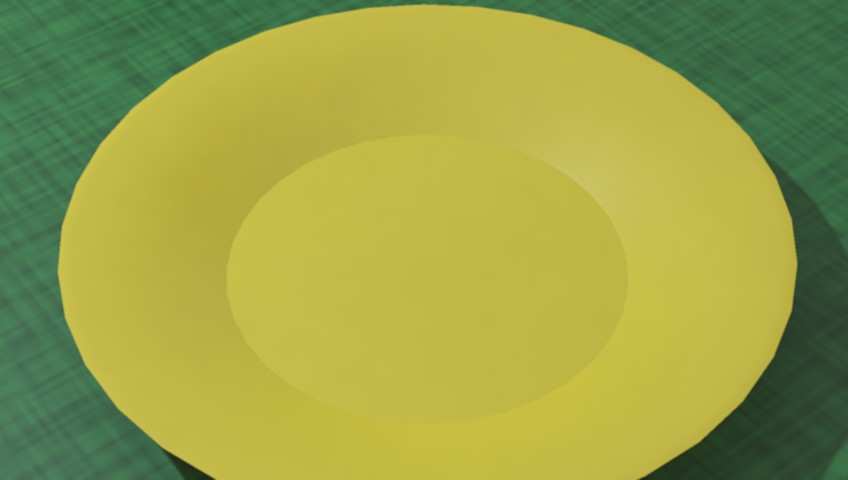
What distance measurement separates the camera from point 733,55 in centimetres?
44.3

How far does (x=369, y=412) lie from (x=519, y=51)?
0.120m

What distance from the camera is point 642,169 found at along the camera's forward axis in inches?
15.54

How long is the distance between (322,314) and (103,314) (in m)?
0.050

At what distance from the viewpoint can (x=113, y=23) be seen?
17.90 inches

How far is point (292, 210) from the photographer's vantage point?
393mm

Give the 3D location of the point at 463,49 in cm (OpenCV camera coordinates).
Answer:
(1.1, -5.1, 42.2)

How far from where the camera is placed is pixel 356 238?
386 millimetres

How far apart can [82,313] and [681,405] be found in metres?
0.132

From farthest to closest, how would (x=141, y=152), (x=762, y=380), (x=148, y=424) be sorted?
(x=141, y=152), (x=762, y=380), (x=148, y=424)

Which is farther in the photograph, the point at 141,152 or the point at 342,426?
the point at 141,152

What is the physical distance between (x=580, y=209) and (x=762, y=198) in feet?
0.148

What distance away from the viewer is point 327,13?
1.501 feet

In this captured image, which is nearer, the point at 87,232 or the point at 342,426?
the point at 342,426

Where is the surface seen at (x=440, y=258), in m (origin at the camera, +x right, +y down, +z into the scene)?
(0.004, 0.004, 0.381)

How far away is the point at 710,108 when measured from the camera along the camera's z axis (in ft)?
1.306

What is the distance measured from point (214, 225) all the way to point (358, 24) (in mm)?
75

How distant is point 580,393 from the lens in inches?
13.68

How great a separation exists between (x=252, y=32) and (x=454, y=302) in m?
0.123

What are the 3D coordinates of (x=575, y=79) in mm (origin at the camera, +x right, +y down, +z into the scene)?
(40, -42, 414)

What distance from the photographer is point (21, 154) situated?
0.414 m

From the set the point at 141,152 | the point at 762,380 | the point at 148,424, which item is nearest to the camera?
the point at 148,424

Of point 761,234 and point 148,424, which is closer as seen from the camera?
point 148,424
